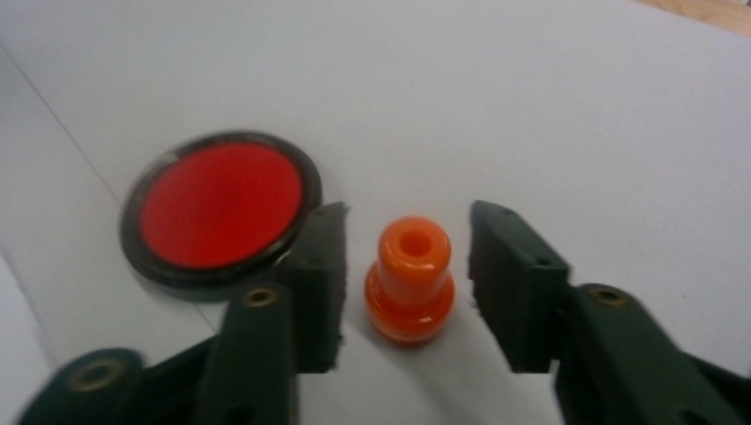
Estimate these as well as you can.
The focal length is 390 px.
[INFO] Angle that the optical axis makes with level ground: 53 deg
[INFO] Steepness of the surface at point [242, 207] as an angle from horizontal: 1 deg
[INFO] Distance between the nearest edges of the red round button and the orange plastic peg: 3.4 centimeters
